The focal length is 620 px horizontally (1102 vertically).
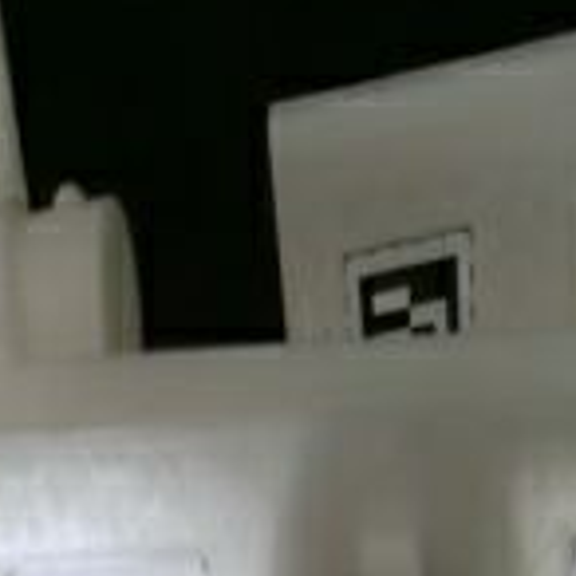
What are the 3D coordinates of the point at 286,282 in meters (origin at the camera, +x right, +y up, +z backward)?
(0.000, 0.001, -0.125)

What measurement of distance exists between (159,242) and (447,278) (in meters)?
0.060

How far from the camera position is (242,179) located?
132mm

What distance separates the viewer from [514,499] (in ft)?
0.236

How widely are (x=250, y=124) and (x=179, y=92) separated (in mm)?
14

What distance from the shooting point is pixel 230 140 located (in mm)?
131

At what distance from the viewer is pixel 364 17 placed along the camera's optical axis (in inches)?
4.96

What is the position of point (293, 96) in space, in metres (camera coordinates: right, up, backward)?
(0.001, 0.022, -0.129)

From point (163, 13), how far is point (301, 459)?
0.239 feet

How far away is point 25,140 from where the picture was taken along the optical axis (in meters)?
0.131

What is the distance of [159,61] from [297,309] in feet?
0.128

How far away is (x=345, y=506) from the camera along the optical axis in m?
0.074

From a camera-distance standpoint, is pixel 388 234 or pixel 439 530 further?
pixel 388 234

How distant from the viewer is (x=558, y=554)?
7.3cm

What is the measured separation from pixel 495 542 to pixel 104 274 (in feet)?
0.200

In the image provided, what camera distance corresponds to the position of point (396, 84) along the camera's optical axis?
120 millimetres

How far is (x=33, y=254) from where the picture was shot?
0.322 ft

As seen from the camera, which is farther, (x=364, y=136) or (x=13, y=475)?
(x=364, y=136)

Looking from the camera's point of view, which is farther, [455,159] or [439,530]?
[455,159]

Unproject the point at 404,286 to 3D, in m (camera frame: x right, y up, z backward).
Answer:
(0.023, 0.000, -0.124)

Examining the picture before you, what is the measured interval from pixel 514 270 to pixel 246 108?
58mm
